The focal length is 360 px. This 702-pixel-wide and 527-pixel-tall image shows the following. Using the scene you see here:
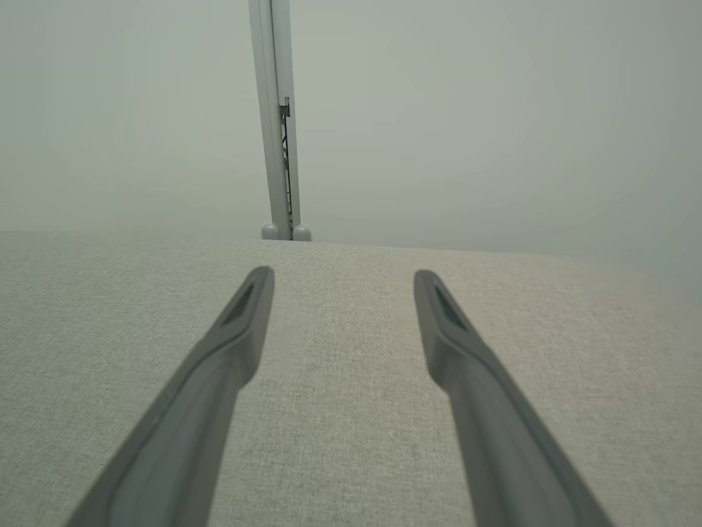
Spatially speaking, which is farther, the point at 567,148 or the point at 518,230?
the point at 518,230

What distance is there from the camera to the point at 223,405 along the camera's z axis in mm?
68

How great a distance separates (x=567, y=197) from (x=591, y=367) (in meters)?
0.494

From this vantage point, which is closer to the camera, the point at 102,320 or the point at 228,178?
the point at 102,320

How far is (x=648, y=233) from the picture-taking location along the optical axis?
26.94 inches

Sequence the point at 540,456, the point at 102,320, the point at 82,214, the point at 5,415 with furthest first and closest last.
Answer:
1. the point at 82,214
2. the point at 102,320
3. the point at 5,415
4. the point at 540,456

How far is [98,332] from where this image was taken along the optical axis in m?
0.291

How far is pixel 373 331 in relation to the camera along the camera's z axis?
299mm

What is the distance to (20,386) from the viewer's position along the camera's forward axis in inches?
9.58

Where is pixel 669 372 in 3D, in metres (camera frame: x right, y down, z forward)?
(0.248, 0.085, 0.271)

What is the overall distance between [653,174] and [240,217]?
799 mm

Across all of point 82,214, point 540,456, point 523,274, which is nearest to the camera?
point 540,456

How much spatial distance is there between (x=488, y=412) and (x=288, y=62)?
0.663 m

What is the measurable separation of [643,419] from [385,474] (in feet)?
0.594

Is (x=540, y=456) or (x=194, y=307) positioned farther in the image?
(x=194, y=307)

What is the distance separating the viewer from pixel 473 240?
0.735 meters

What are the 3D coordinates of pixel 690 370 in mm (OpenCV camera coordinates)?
(268, 85, 272)

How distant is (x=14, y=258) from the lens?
1.341 feet

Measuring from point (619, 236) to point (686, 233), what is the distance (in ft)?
0.407

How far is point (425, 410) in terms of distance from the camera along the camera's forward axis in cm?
23.7

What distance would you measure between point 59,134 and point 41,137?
0.047 metres

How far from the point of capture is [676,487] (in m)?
0.195

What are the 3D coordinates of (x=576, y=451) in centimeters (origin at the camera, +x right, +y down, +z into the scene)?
(13.7, 11.5, 21.5)
